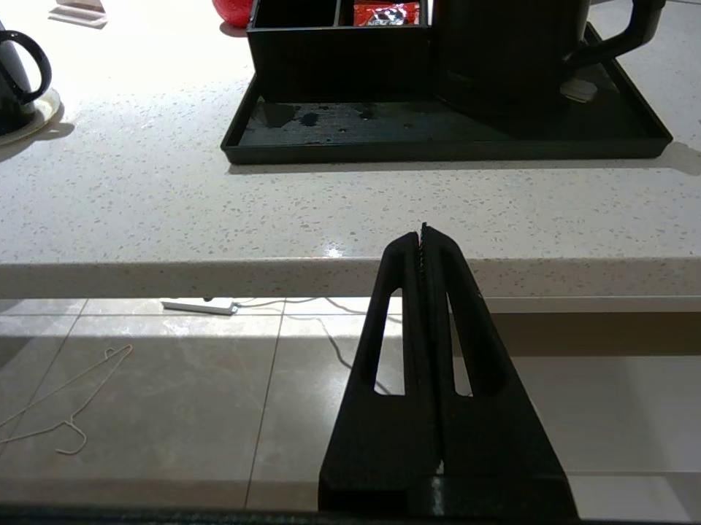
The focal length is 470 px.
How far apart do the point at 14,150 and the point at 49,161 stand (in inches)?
1.81

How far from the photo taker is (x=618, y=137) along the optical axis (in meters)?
0.354

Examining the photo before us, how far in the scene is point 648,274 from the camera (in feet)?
0.937

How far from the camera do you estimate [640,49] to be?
477 mm

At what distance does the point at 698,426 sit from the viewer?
463 mm

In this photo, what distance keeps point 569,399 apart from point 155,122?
0.503m

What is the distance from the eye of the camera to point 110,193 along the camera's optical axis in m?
0.376

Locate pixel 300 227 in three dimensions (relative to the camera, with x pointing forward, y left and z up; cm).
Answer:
(32.8, 3.5, 2.4)

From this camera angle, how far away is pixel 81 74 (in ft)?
1.714

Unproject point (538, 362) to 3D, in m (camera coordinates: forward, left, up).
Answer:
(0.531, -0.217, -0.116)

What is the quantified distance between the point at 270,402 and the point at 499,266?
36.42 inches

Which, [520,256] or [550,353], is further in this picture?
[550,353]

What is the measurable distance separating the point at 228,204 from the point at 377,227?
0.371 feet

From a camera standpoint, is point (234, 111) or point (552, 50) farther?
point (234, 111)

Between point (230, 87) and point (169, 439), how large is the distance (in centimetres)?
84.7

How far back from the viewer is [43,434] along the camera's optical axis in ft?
3.334

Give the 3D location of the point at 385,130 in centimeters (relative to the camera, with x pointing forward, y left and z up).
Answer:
(39.4, -2.9, 11.1)

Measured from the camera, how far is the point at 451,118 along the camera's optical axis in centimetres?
39.5

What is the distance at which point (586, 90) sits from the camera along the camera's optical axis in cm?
37.4

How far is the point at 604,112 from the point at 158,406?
1039mm

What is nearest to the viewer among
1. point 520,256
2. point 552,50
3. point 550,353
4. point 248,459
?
point 520,256

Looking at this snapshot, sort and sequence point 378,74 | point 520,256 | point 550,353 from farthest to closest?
point 550,353, point 378,74, point 520,256

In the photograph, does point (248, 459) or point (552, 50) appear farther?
point (248, 459)
